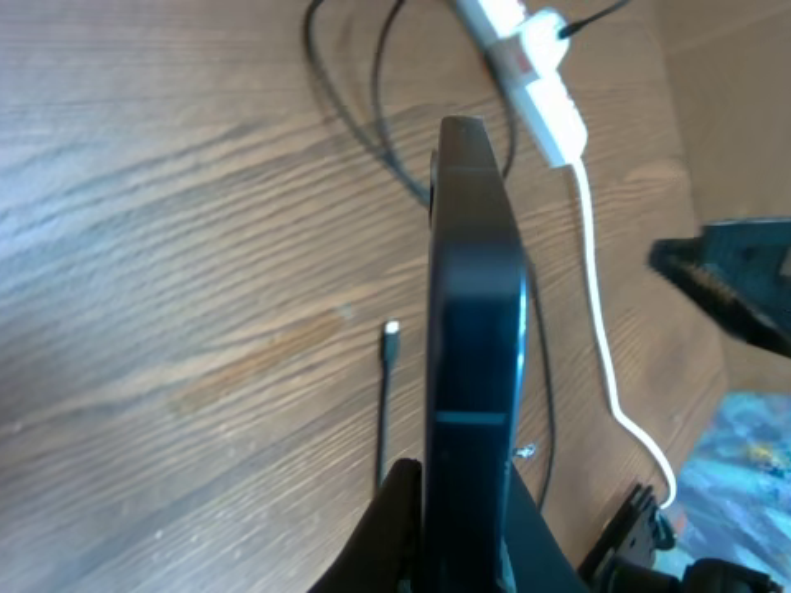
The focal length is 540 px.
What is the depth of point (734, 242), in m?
0.224
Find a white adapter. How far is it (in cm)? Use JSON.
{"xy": [516, 38], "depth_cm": 48.2}
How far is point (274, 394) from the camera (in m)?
0.334
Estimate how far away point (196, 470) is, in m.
0.297
